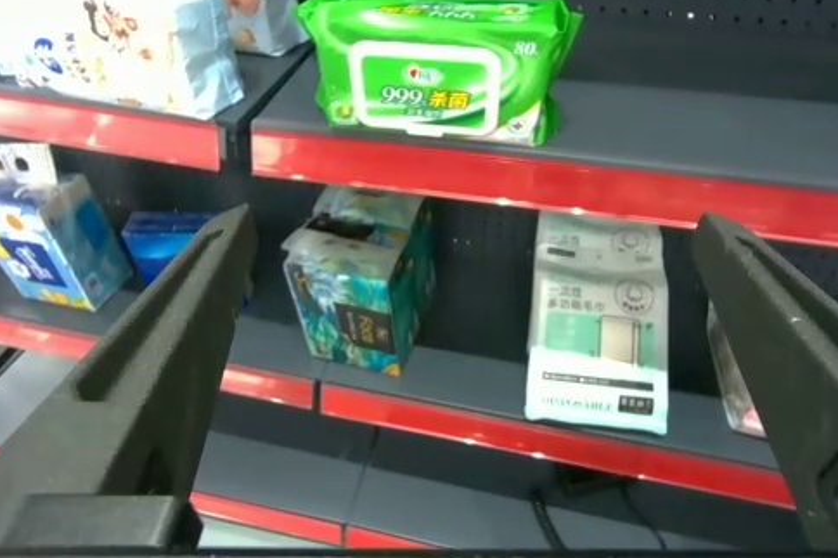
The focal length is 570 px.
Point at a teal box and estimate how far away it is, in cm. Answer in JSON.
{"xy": [42, 226], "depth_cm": 70.5}
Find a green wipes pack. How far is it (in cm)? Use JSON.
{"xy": [442, 63], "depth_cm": 41.5}
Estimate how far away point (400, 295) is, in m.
0.682
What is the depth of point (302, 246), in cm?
64.3
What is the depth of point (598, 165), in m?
0.443
